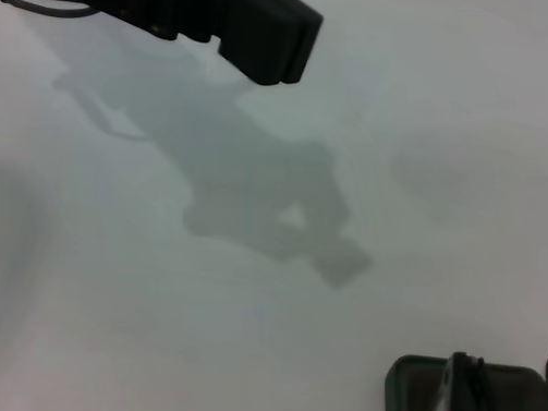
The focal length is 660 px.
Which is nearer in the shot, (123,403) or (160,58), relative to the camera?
(123,403)

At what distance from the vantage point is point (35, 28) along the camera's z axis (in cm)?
35.6

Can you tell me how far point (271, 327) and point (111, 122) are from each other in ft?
0.431

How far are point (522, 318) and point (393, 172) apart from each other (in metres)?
0.091

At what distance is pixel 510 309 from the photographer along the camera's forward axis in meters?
0.298

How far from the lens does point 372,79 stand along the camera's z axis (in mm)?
369

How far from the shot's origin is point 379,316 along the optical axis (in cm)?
28.5

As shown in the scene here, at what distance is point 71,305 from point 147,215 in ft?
0.175

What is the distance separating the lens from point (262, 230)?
0.991 feet

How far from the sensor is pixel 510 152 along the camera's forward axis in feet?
1.160

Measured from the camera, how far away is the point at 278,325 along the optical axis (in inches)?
10.87

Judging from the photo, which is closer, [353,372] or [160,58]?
[353,372]

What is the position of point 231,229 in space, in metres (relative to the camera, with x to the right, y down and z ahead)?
(-0.019, 0.011, 0.300)

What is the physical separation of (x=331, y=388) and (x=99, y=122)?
0.554 ft

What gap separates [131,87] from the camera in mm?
340

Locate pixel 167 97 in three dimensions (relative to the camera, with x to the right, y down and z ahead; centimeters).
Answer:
(-5.5, -5.5, 34.0)

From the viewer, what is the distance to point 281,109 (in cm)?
34.7

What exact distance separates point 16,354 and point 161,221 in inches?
3.24

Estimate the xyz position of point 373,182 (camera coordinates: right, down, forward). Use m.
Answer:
(0.049, -0.011, 0.327)

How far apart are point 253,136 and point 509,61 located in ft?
0.554

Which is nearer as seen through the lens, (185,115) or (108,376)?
(108,376)
